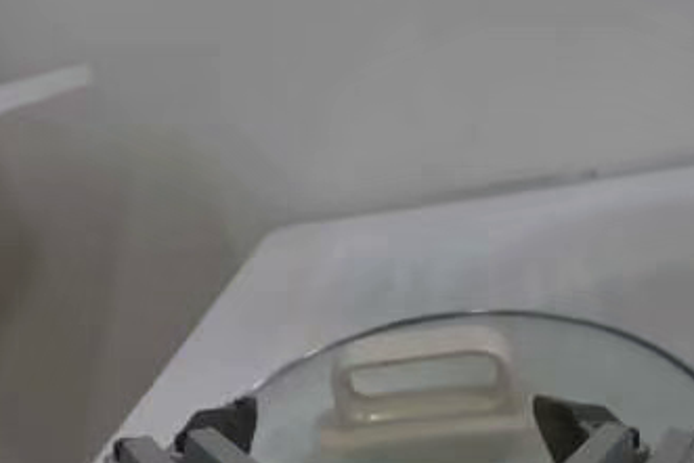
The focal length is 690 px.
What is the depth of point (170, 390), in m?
0.470
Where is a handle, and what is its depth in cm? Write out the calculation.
Location: (399, 348)
Edges: (331, 382), (511, 367)
Size in pixels = sqrt((511 - 331)^2 + (382 - 367)^2) = 181 px
True size: about 8.3 cm
Distance = focal length * true size / size in pixels = 690 * 8.3 / 181 = 31.6 cm
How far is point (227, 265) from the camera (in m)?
0.782
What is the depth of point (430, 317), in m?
0.476
